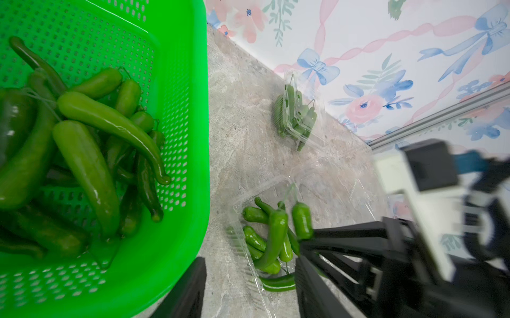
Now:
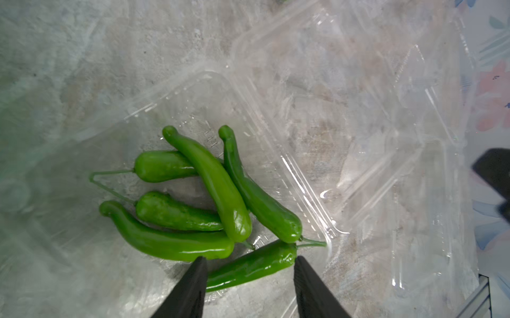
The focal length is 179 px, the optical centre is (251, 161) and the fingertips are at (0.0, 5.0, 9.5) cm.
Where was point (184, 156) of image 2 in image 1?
[267, 220]
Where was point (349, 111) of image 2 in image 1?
[328, 208]
